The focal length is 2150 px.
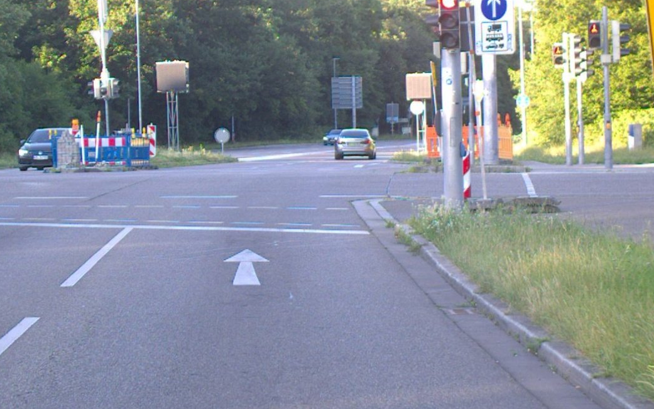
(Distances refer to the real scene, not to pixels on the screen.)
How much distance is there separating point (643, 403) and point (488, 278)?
319 inches

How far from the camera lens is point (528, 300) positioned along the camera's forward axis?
54.9ft

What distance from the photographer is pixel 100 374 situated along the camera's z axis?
12937 millimetres

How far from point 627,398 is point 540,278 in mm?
5288

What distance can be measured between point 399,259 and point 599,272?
644 cm

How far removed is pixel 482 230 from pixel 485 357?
9.14m

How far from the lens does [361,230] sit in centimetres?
2790

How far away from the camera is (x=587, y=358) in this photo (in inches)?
511

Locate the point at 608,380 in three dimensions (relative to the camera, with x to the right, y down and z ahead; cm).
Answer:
(155, 96, 1198)

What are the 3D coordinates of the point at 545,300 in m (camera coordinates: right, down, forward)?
(1.61, 0.71, 16.01)

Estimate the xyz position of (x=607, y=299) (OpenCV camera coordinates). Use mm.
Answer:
(1829, 620, 14160)

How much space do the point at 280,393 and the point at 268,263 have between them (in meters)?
10.5

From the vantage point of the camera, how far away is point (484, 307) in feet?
57.8

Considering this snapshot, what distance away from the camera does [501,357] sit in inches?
546

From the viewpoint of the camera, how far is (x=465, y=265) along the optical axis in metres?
21.3

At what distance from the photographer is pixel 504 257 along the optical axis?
19.6 meters

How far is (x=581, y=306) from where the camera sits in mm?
14097
